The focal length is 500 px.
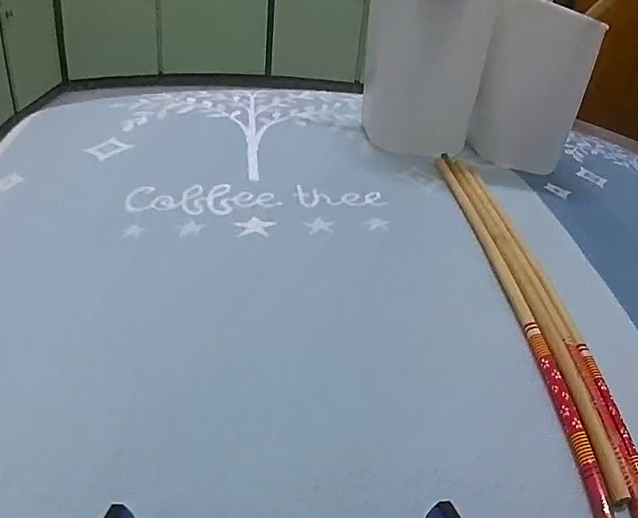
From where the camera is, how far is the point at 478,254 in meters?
0.236

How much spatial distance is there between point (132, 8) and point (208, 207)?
207.9 centimetres

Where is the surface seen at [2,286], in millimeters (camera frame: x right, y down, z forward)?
(-134, 5, 184)

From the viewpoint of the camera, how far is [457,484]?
0.441 feet

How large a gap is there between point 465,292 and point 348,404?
8.3cm

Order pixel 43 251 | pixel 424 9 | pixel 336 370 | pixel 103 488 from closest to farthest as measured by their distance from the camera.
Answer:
pixel 103 488 → pixel 336 370 → pixel 43 251 → pixel 424 9

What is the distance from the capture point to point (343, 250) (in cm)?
22.2

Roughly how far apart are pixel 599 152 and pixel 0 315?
46.9cm

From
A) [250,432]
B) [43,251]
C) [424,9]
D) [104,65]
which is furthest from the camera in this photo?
[104,65]

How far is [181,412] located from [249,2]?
6.774 feet

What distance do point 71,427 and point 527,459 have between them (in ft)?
0.482

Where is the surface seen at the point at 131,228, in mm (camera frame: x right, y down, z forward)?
(-86, -17, 223)

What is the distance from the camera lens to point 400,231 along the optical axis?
0.241 metres

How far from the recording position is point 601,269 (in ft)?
0.805

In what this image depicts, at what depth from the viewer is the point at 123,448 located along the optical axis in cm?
13.1

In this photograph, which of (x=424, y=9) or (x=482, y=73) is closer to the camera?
(x=424, y=9)

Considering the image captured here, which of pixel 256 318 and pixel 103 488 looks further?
pixel 256 318

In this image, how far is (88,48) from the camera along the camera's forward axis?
77.33 inches

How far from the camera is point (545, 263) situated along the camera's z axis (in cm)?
23.9

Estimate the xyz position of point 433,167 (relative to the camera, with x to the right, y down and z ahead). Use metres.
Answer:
(0.072, -0.060, 0.310)

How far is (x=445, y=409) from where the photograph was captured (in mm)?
157

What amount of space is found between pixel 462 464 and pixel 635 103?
10.205ft

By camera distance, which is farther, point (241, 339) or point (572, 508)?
point (241, 339)
